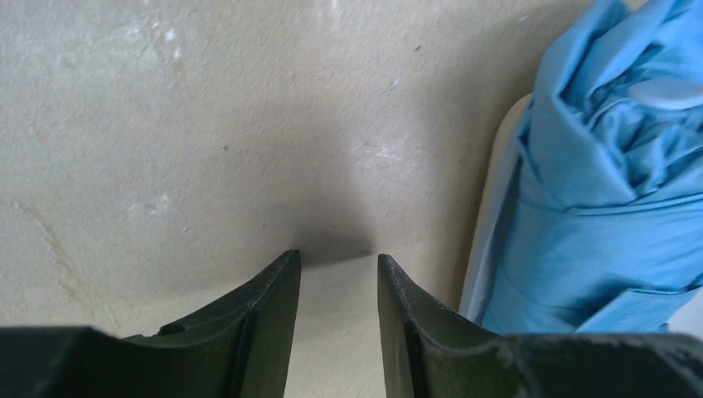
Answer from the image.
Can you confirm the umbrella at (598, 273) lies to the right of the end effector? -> yes
